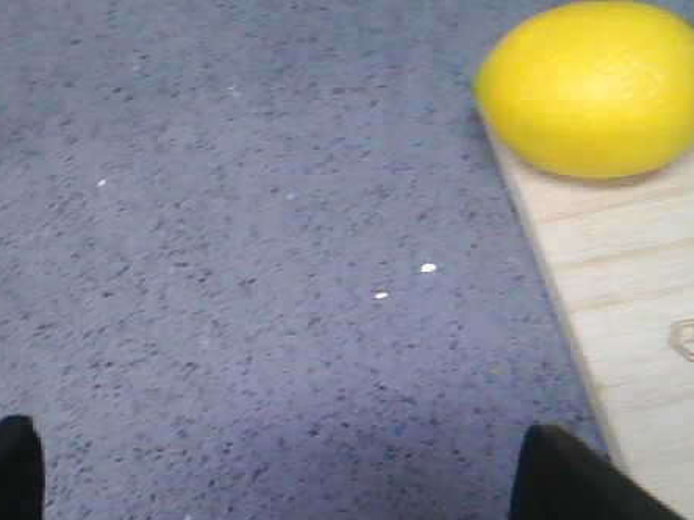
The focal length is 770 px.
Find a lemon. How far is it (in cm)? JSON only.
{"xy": [597, 88], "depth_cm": 27.1}
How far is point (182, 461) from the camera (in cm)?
31.0
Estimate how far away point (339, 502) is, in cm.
29.5
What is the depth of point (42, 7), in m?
0.44
